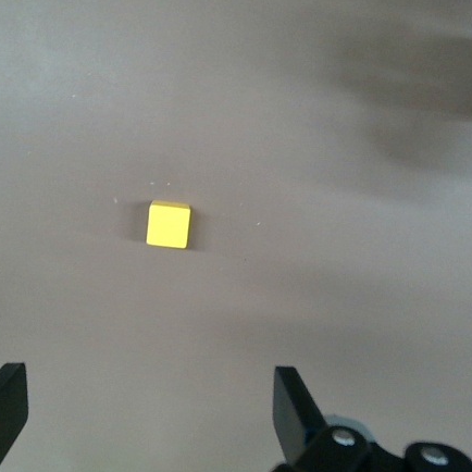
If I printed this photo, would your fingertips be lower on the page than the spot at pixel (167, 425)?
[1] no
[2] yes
[1] no
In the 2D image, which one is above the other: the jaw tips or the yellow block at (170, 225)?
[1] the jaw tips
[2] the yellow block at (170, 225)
[2] the yellow block at (170, 225)
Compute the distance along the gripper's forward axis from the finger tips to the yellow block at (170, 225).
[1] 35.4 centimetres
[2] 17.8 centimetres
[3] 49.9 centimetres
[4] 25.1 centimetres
[1] 35.4 centimetres
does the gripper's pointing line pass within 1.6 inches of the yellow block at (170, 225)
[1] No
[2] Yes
[2] Yes
